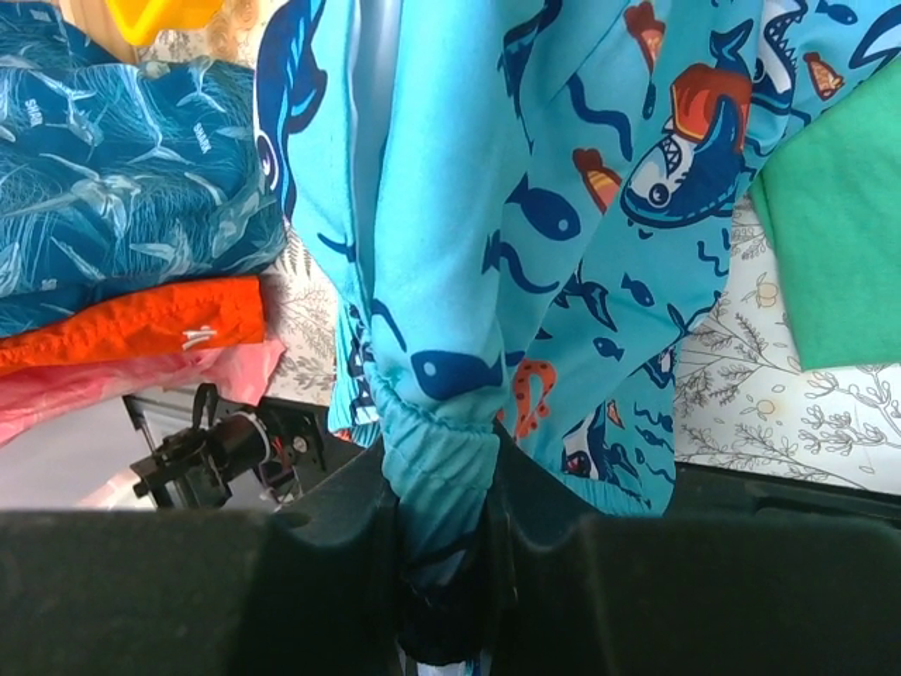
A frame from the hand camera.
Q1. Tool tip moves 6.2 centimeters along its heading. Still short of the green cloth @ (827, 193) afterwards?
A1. Yes.

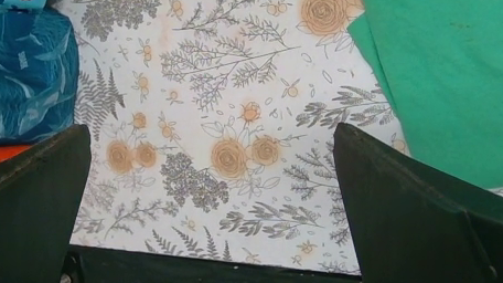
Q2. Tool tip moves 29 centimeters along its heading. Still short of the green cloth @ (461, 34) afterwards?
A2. No.

